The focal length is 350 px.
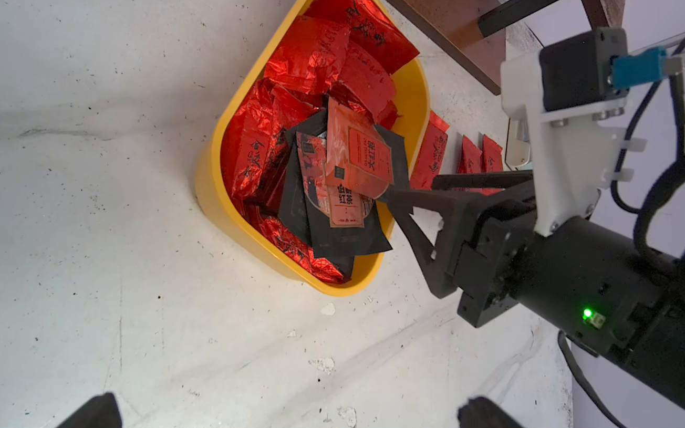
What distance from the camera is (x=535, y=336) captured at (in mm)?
646

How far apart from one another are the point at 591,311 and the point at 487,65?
0.484 metres

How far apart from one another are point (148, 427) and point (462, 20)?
1.961 feet

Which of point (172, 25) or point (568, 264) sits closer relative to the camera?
point (568, 264)

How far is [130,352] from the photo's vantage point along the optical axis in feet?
0.707

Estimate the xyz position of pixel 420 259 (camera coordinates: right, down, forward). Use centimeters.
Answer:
(5.2, 3.0, 25.5)

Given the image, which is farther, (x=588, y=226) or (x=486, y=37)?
(x=486, y=37)

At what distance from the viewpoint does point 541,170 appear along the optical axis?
8.00 inches

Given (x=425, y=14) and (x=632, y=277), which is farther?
(x=425, y=14)

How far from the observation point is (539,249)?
212mm

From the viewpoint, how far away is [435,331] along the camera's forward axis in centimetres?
44.9

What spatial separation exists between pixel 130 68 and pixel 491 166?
1.641 ft

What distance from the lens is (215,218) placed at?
9.62 inches

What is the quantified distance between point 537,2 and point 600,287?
0.477 meters

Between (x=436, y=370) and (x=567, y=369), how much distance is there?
1.395 ft

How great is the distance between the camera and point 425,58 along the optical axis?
501 millimetres

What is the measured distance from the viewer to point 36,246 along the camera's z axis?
0.610ft

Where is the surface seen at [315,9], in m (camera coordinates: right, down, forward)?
(-0.027, -0.174, 0.324)

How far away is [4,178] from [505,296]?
30.1cm

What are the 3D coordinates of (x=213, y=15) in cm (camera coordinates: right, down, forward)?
(-10.9, -15.5, 28.3)

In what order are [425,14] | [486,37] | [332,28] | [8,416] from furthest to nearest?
1. [486,37]
2. [425,14]
3. [332,28]
4. [8,416]

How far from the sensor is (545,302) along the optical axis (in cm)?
20.8

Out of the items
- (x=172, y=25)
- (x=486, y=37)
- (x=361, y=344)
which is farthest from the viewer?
(x=486, y=37)
